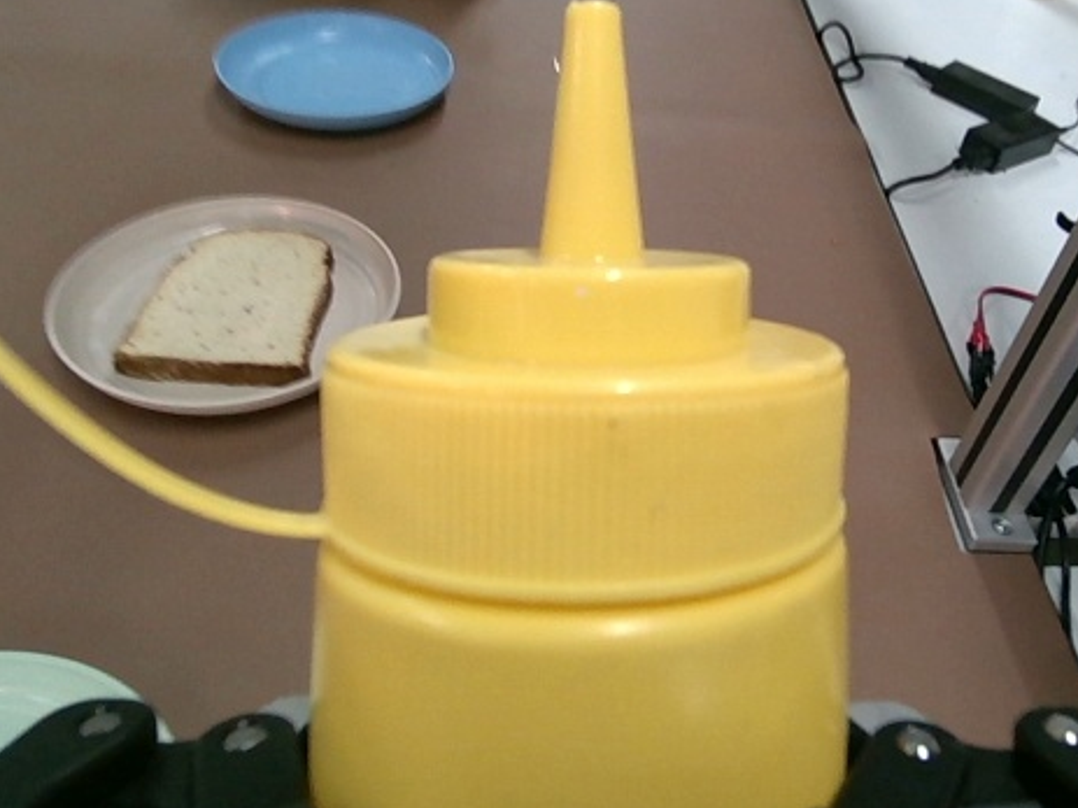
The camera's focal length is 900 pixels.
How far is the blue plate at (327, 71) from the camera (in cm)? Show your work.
True size ≈ 19.4 cm
Edges: (217, 71), (452, 71)
Size in pixels = 452 - 217 = 235 px
Depth = focal length * true size / size in pixels = 900 * 19.4 / 235 = 74.3 cm
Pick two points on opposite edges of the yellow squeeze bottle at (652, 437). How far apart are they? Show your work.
True size ≈ 5.4 cm
Edges: (324, 437), (844, 437)
Size in pixels = 844 - 324 = 520 px
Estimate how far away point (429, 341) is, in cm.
9.4
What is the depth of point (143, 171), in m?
0.665
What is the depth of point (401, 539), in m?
0.083
